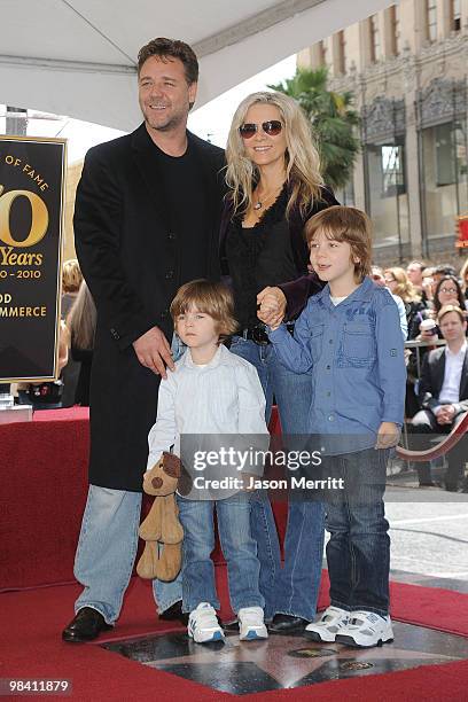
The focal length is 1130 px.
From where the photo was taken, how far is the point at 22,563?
4465mm

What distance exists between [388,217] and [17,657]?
3697 cm

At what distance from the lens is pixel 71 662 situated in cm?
328

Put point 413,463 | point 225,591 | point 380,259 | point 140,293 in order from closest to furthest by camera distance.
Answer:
1. point 140,293
2. point 225,591
3. point 413,463
4. point 380,259

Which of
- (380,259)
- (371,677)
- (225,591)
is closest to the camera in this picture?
(371,677)

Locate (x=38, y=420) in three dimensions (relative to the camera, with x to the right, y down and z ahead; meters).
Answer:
(-0.77, 0.27, 4.47)

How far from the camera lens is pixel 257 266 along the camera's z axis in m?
3.52

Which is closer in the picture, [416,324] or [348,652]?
[348,652]

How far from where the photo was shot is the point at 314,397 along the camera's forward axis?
11.4 ft

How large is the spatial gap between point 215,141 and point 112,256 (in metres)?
2.01

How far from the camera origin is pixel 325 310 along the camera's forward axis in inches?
138

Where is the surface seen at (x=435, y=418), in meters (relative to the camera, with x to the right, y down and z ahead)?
(1.47, 0.49, 8.27)

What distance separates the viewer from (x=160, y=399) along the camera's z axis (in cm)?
353

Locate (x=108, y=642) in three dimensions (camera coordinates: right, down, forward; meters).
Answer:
(-0.39, 0.91, 3.54)

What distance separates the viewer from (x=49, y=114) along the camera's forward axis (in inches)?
217

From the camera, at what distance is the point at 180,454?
3377 mm

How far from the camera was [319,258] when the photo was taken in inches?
135

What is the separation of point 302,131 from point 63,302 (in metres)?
4.05

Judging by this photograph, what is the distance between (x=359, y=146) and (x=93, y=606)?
33894 mm

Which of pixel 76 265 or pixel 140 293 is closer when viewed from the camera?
pixel 140 293

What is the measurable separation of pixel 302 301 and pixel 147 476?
2.34 feet

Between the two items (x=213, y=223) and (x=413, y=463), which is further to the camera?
(x=413, y=463)

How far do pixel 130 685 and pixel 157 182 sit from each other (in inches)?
62.6
